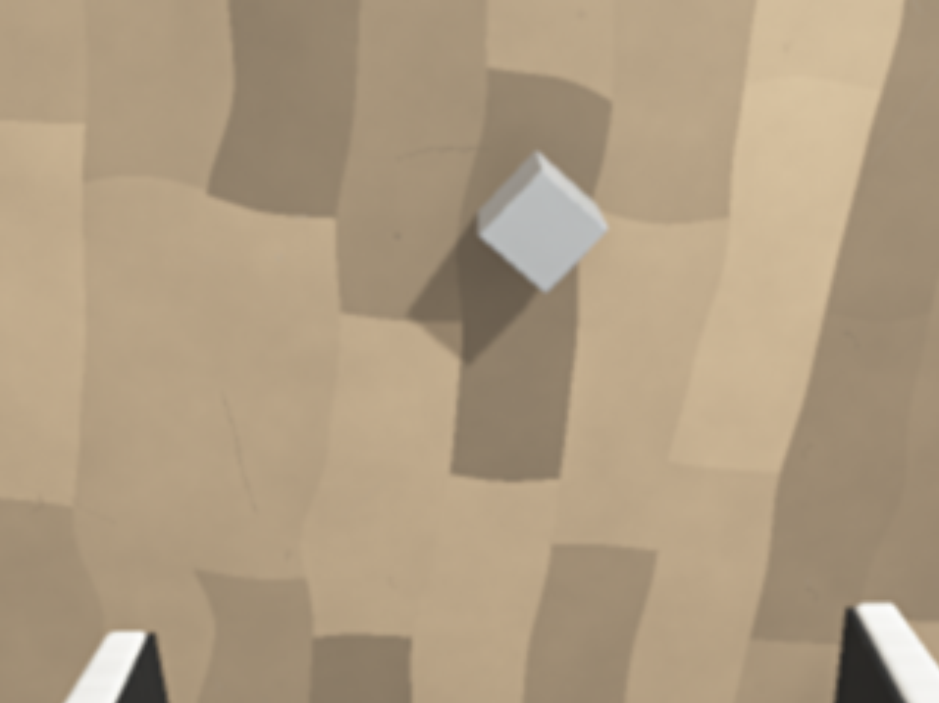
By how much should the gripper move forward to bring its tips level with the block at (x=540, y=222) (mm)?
180 mm
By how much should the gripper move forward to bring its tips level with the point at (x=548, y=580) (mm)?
204 mm
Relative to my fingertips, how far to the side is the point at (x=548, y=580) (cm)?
right 2.3 cm
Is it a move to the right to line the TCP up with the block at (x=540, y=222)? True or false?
true
